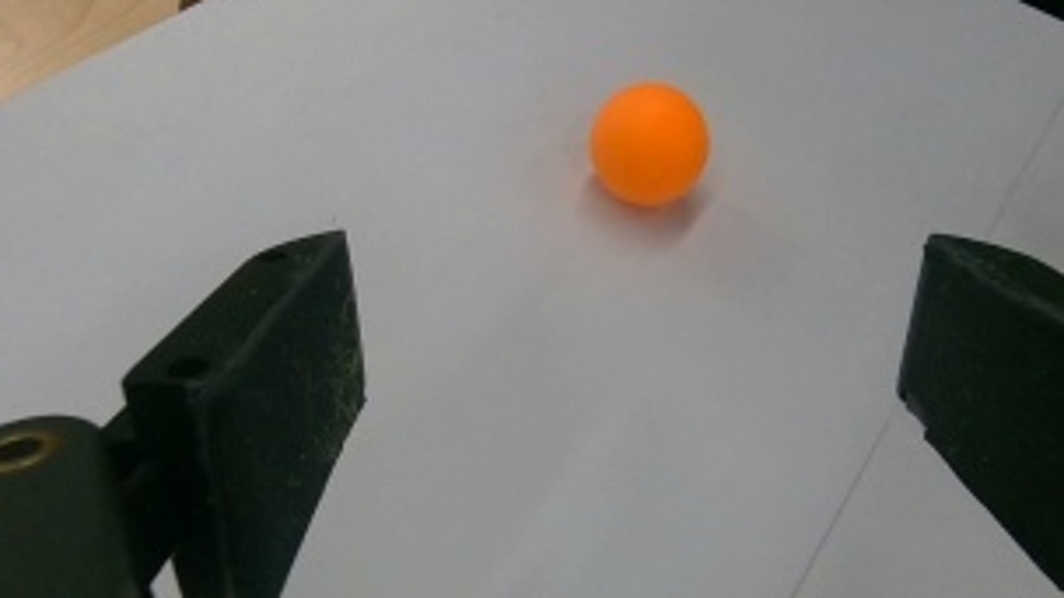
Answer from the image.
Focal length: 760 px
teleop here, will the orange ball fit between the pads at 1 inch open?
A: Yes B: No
B
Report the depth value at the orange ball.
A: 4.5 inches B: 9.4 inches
B
